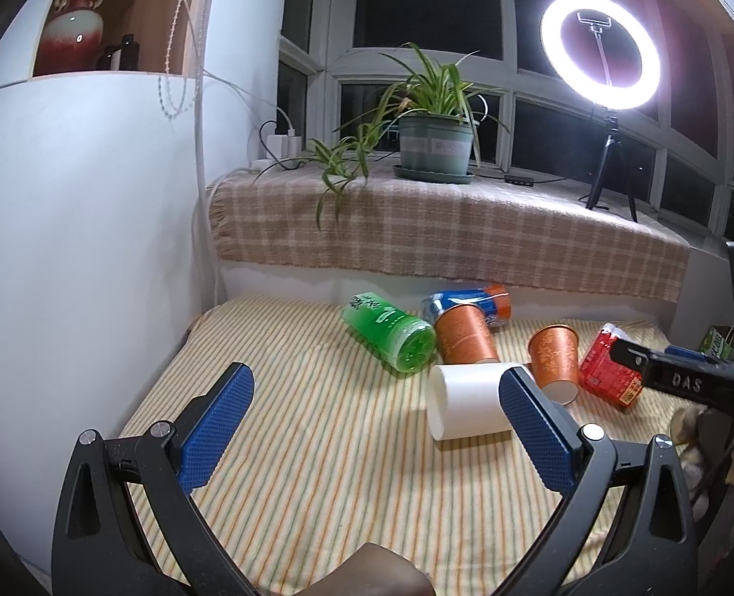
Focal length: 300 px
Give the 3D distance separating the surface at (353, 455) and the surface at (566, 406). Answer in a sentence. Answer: In the real scene, the surface at (353, 455) and the surface at (566, 406) are separated by 26.1 cm, point to point.
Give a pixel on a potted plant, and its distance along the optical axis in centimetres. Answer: (435, 136), 43.5 cm
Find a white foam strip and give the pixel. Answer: I don't see any white foam strip in this image.
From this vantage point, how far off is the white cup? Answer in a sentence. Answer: Seen from the camera, the white cup lies at a depth of 23.7 cm.
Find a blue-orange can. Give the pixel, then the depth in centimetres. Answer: (473, 300), 39.6 cm
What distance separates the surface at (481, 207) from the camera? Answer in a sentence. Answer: Relative to the camera, the surface at (481, 207) sits at a depth of 38.9 cm.
